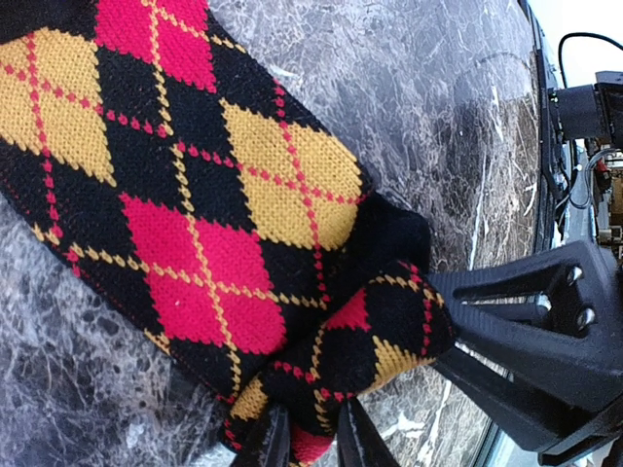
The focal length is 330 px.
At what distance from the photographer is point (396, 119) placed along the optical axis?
0.134 metres

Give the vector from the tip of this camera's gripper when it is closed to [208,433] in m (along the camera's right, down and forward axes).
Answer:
(-0.031, 0.007, -0.006)

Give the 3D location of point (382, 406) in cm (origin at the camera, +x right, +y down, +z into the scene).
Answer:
(3.5, 7.6, 13.2)

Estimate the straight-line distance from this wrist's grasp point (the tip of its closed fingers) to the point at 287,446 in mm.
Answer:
25

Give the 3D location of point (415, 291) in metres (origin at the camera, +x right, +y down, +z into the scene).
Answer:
(0.032, 0.016, 0.092)

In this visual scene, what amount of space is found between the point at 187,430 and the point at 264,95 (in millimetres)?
102

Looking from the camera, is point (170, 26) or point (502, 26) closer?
point (170, 26)

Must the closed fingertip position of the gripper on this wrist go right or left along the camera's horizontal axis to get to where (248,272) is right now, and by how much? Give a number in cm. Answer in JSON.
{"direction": "left", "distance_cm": 1.7}

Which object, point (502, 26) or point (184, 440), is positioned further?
point (502, 26)

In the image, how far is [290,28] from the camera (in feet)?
0.335

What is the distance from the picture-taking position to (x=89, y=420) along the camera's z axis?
0.067 meters

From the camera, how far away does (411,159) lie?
13.9cm

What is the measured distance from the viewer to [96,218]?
0.226 ft

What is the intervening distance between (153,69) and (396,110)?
0.328 ft

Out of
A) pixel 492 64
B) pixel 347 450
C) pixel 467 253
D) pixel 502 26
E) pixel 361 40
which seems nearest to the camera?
pixel 347 450

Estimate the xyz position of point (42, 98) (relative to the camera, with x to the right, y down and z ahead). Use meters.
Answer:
(-0.063, -0.033, 0.059)

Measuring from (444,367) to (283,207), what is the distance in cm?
7.9

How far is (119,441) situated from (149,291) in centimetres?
4.6

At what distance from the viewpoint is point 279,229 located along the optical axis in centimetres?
9.7

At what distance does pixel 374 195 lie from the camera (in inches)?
4.59

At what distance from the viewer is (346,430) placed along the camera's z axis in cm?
7.1

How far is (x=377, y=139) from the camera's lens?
0.126 metres

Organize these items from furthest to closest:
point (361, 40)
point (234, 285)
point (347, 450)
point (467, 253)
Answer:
1. point (467, 253)
2. point (361, 40)
3. point (234, 285)
4. point (347, 450)

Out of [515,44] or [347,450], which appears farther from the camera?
[515,44]

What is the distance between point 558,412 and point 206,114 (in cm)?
15.0

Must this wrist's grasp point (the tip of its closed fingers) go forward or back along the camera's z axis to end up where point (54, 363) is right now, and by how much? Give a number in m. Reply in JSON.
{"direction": "back", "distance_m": 0.030}
